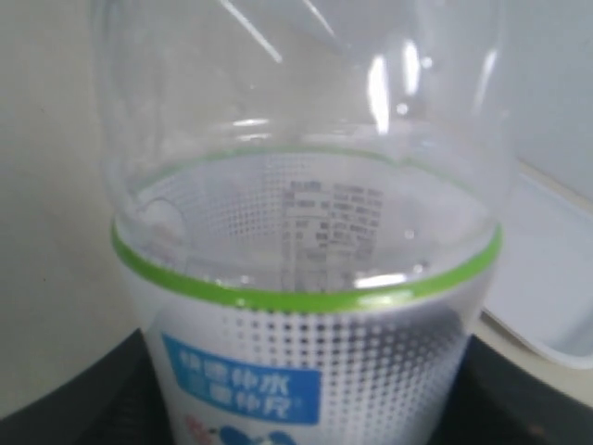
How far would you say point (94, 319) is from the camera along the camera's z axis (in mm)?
209

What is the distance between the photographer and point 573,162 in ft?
1.287

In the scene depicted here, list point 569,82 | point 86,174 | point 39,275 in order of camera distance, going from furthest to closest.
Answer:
point 569,82 → point 86,174 → point 39,275

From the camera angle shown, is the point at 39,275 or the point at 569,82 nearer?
the point at 39,275

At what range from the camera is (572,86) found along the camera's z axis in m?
0.368

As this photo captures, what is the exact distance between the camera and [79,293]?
0.218m

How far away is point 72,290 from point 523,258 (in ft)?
0.906

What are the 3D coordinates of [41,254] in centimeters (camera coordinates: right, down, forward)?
(-12.8, 2.5, 23.2)

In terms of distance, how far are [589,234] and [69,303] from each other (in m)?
0.360

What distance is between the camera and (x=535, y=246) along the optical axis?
0.326 m

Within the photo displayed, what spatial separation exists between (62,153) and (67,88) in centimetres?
9.9

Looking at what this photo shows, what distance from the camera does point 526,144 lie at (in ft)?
1.353

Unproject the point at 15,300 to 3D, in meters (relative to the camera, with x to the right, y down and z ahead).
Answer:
(-0.126, 0.044, 0.208)

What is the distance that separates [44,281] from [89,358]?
0.051 meters

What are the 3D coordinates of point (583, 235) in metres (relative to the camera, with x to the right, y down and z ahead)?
(0.220, 0.023, 0.352)

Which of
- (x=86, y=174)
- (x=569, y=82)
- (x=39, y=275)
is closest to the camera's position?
(x=39, y=275)

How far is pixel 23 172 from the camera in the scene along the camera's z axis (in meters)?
0.280

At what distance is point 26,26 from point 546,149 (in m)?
0.503

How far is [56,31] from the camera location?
1.504 ft

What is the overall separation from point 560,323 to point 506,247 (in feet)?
0.208

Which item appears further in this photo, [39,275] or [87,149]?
[87,149]

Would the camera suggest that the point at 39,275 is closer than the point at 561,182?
Yes

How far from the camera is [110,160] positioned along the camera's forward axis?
1.019 feet
